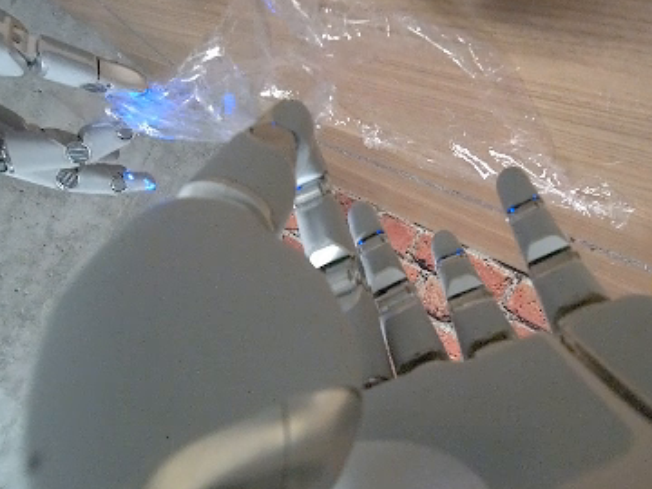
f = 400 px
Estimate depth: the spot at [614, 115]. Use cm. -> 22.0 cm
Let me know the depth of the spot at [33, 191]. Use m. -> 0.840 m
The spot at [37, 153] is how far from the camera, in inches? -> 10.5 in
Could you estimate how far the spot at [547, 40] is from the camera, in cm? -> 20.3 cm
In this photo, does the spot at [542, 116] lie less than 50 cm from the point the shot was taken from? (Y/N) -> Y
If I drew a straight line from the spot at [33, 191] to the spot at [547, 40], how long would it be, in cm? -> 92.2 cm
